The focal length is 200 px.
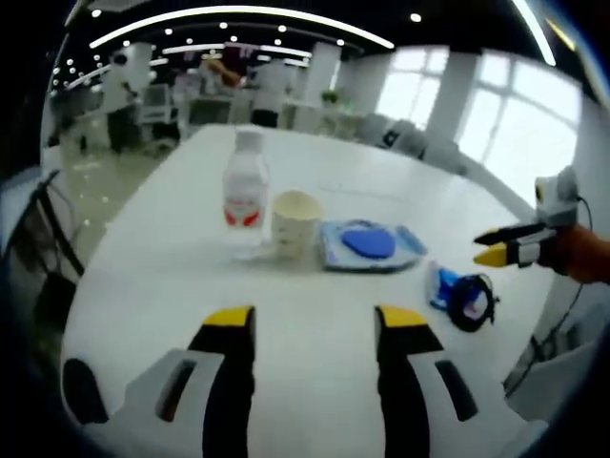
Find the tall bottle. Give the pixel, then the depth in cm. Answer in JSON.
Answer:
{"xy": [246, 198], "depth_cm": 21.4}

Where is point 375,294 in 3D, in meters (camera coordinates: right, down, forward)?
(0.091, 0.102, 0.275)

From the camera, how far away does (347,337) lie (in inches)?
8.38

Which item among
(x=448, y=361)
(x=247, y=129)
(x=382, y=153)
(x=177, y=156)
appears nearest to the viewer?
(x=448, y=361)

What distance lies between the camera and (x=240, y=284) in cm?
23.9

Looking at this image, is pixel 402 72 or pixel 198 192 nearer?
pixel 198 192

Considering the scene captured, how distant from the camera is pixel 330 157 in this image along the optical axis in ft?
2.361

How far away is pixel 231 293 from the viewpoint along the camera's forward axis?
225 mm

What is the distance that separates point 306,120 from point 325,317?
306.0 centimetres

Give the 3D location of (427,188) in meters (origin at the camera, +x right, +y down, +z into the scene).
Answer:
(0.490, -0.154, 0.761)

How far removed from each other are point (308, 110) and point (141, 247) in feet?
9.872

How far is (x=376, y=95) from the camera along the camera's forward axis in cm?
385.0

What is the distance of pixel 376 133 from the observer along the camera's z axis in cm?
230.3

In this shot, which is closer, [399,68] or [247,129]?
[247,129]

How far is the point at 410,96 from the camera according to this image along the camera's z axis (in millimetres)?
2904

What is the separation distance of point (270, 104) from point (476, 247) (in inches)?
101.23

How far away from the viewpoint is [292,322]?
0.216 meters

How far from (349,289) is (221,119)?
1683 mm
